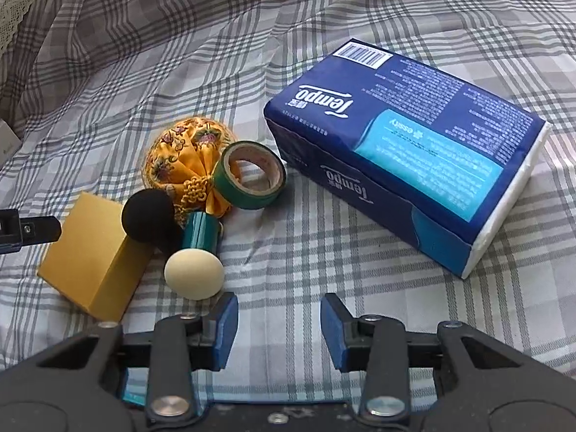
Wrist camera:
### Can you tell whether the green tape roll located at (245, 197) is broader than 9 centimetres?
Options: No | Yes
No

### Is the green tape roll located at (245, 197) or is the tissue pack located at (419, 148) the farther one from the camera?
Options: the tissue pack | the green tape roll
the green tape roll

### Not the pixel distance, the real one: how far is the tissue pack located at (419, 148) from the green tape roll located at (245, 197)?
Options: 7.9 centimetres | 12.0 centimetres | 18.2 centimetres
12.0 centimetres

